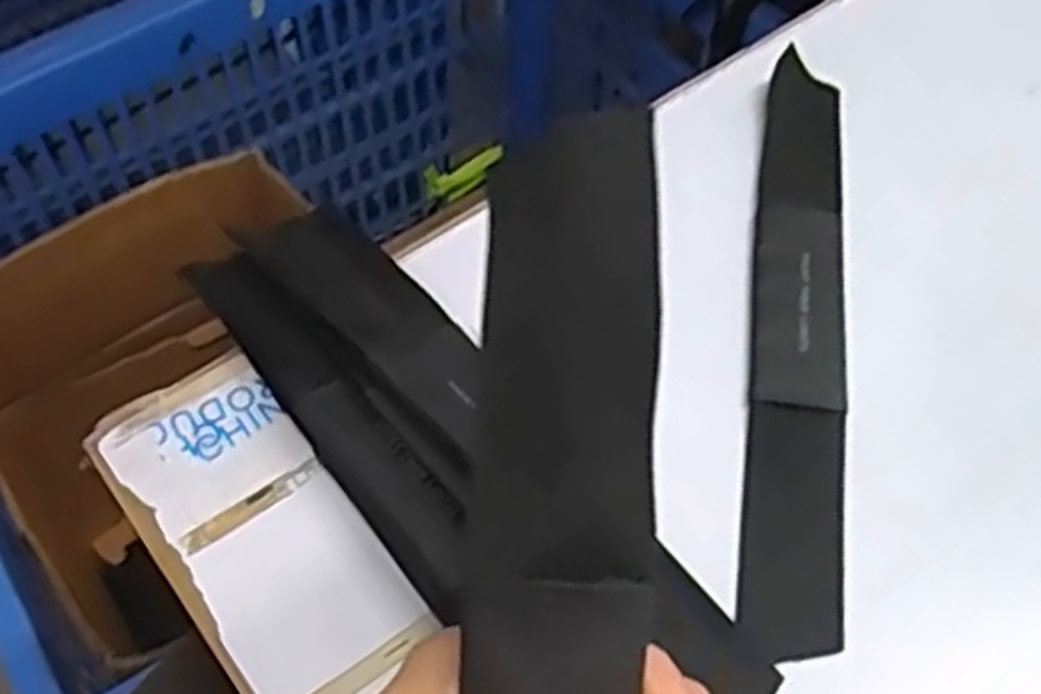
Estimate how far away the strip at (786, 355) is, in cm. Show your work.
Edges: (794, 47), (786, 663)
Real size ≈ 26.5 cm
Apparent size = √((794 - 786)² + (663 - 47)²) = 616 px
Focal length ≈ 1090 px
Distance = focal length · real size / apparent size = 1090 · 26.5 / 616 = 46.9 cm
